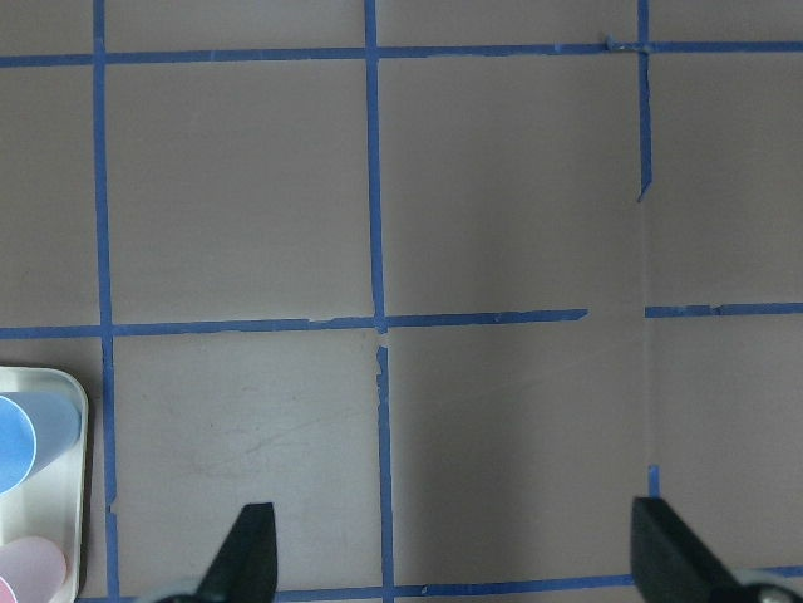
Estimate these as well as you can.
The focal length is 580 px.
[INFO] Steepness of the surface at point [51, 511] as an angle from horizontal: 1 degree
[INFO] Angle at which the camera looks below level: 89 degrees
